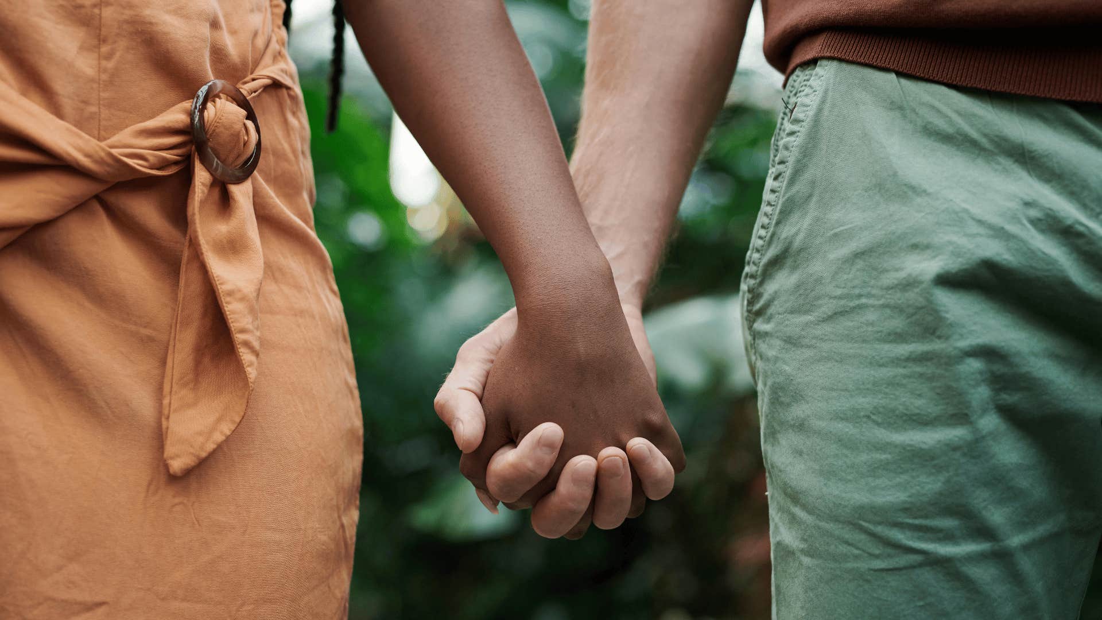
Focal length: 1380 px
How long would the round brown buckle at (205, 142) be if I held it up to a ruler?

~59 millimeters.

